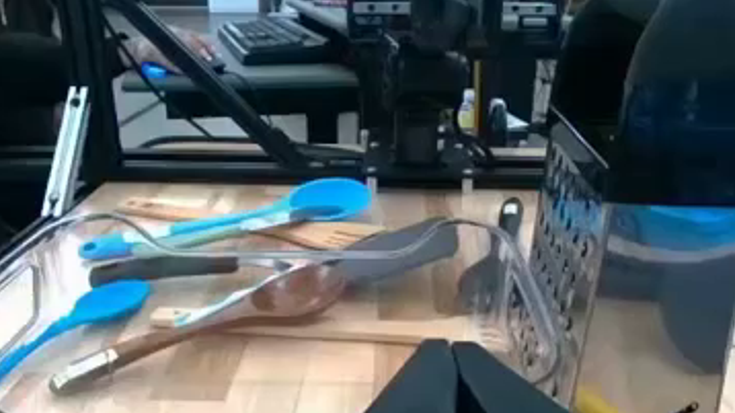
Question: From the camera, how far is the spot at pixel x=614, y=130 (centimeters)? Reply in plain English.
Answer: The spot at pixel x=614, y=130 sits 22.8 centimeters from the camera.

Question: does the spot at pixel x=584, y=192 sit closer to the lens than the spot at pixel x=290, y=364 does
Answer: Yes

Question: How far is the spot at pixel x=220, y=40 to the spot at pixel x=290, y=364 (centimeters)? Reply in plain English.
Answer: The segment joining the spot at pixel x=220, y=40 and the spot at pixel x=290, y=364 has a length of 102.5 centimeters.

Question: So how far away from us is the spot at pixel x=233, y=216 in this picture (centimeters)? Reply in plain English.
Answer: Measured from the camera, the spot at pixel x=233, y=216 is 63.0 centimeters away.

Question: The spot at pixel x=136, y=64 and the spot at pixel x=220, y=40: which one is nearer to the camera? Reply in plain English.
Answer: Comparing the spot at pixel x=136, y=64 and the spot at pixel x=220, y=40, the smaller distance from the camera belongs to the spot at pixel x=136, y=64.

Question: Find out if the spot at pixel x=612, y=198 is farther than 30 centimeters from the camera
Answer: No

